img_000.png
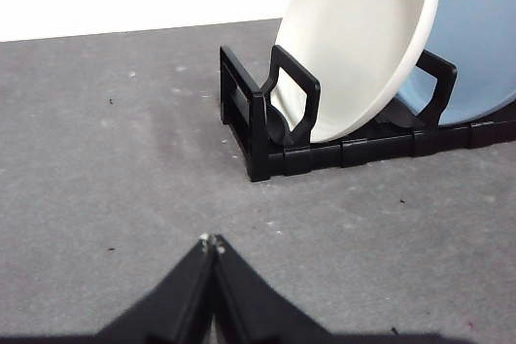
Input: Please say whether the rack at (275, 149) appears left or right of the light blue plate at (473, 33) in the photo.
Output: left
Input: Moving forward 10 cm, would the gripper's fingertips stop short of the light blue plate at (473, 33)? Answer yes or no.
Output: yes
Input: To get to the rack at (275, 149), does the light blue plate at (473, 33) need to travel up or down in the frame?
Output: down
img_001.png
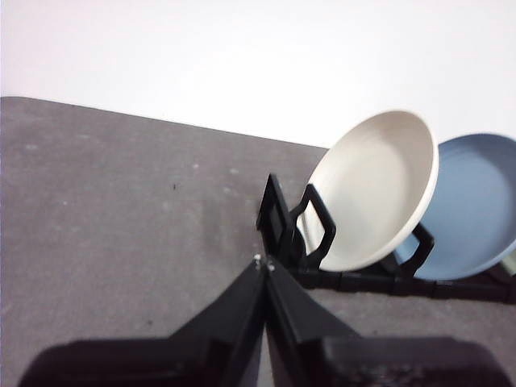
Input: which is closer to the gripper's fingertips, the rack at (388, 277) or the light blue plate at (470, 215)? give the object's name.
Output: the rack
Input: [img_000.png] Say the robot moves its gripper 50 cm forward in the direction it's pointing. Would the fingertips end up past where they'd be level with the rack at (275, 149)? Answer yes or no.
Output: yes
